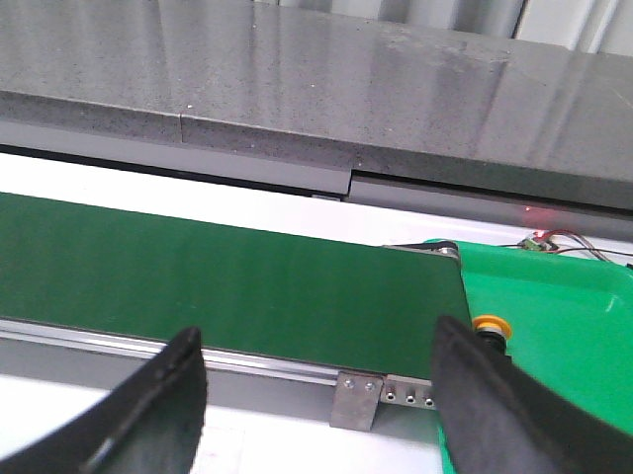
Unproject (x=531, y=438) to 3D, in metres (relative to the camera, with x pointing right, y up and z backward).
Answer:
(0.030, -0.029, -0.068)

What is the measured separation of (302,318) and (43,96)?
44.8 centimetres

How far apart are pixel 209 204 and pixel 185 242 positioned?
0.587 feet

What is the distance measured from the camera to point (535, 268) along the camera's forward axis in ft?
1.821

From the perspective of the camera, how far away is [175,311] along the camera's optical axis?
1.265ft

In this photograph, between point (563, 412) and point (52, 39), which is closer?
point (563, 412)

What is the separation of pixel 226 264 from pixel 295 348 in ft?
0.356

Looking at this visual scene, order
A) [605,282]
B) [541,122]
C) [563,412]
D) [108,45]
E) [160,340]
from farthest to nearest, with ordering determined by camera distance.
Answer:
1. [108,45]
2. [541,122]
3. [605,282]
4. [160,340]
5. [563,412]

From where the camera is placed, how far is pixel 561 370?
466 millimetres

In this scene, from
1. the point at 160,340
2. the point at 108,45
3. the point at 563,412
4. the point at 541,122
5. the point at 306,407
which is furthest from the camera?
the point at 108,45

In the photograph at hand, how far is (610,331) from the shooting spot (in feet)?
1.695

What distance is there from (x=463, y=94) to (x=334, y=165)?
296 mm

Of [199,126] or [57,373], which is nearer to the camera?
[57,373]

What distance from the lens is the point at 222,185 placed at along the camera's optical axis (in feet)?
2.177

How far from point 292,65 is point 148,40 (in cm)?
24.0

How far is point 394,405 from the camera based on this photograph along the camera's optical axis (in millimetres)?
420

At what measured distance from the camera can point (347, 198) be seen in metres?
0.668

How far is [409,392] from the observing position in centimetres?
35.9

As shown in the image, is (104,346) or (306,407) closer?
(104,346)

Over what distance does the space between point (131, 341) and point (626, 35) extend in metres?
1.205

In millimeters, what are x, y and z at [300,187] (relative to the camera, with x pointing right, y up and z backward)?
(-18, 52, -661)

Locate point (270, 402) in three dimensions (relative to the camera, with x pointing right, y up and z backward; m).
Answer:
(-0.036, -0.148, -0.408)

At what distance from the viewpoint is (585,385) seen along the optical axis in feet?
1.493
